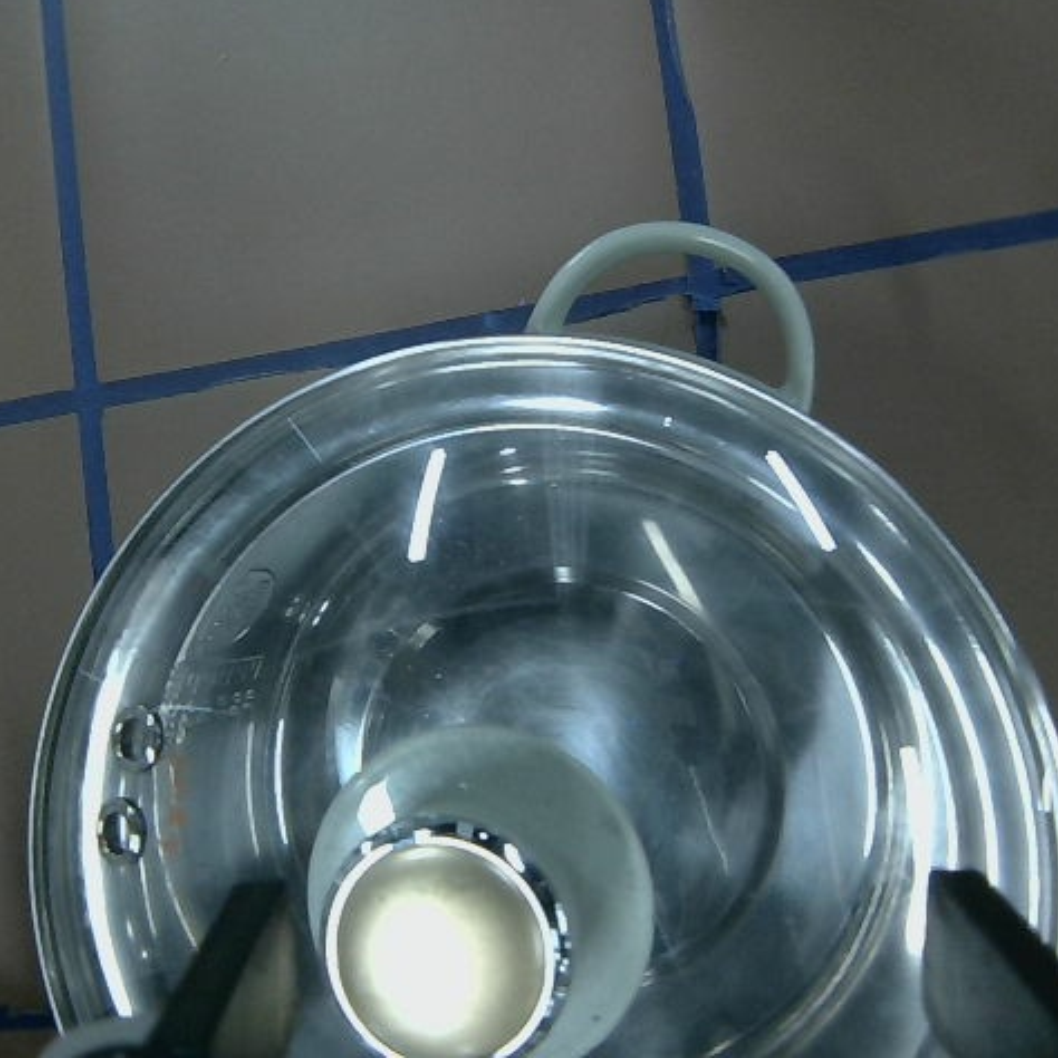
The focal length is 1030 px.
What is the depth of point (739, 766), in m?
0.31
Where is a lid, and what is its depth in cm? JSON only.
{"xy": [570, 568], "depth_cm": 31.5}
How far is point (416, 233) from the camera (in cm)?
38.7
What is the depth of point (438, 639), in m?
0.32
